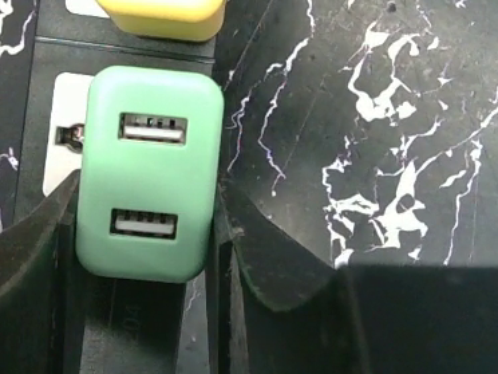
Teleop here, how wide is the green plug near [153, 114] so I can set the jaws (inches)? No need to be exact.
1 in

